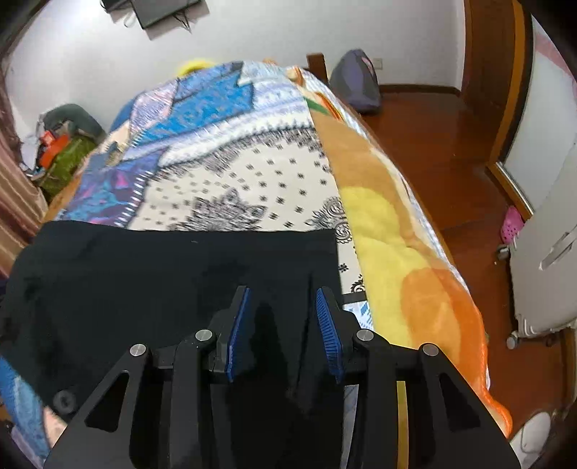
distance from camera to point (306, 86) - 462 mm
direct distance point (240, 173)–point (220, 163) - 39 mm
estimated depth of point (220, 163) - 252 mm
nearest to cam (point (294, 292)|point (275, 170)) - point (294, 292)
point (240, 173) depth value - 234 mm
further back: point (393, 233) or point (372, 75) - point (372, 75)
